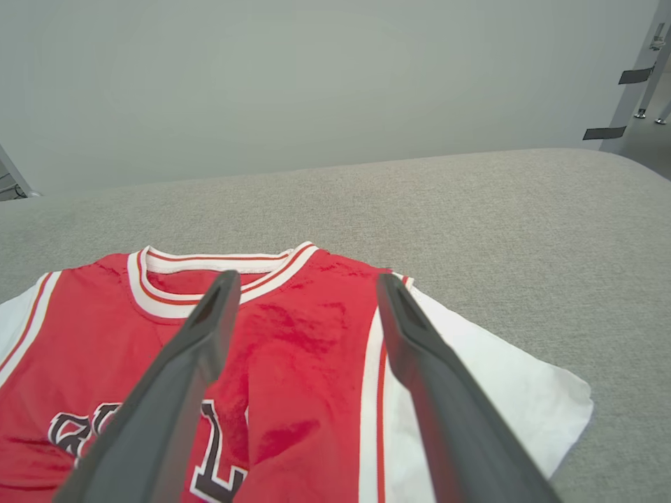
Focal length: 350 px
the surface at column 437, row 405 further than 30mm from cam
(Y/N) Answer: Y
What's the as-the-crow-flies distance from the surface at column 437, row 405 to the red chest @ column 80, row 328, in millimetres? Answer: That's roughly 272mm.
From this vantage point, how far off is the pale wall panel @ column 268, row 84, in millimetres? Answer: Close to 565mm.
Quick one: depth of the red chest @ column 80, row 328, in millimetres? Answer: Maybe 237mm.
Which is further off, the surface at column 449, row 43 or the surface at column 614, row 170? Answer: Looks like the surface at column 449, row 43.
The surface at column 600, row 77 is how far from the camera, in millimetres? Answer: I'd estimate 567mm.
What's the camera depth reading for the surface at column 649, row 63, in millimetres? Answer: Around 553mm.
